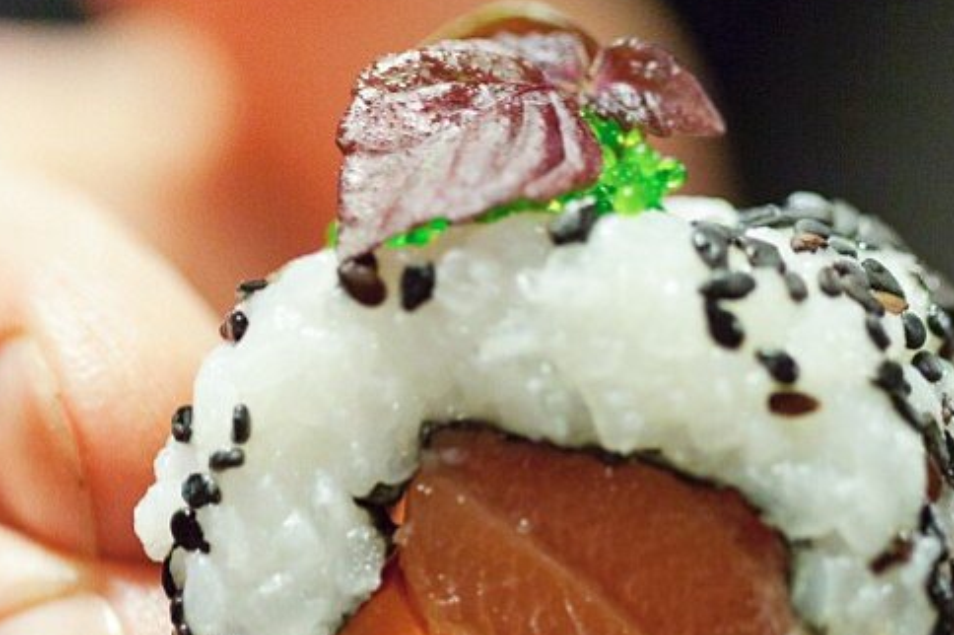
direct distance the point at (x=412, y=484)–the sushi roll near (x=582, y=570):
0.010 metres
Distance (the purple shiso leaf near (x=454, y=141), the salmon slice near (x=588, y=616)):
0.024 metres
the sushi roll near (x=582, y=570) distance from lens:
0.145 metres
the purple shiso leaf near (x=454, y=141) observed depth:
0.140 metres
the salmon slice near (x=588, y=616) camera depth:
0.145 metres
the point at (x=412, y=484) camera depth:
0.146 metres
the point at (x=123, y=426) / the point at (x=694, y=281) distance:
0.036 metres
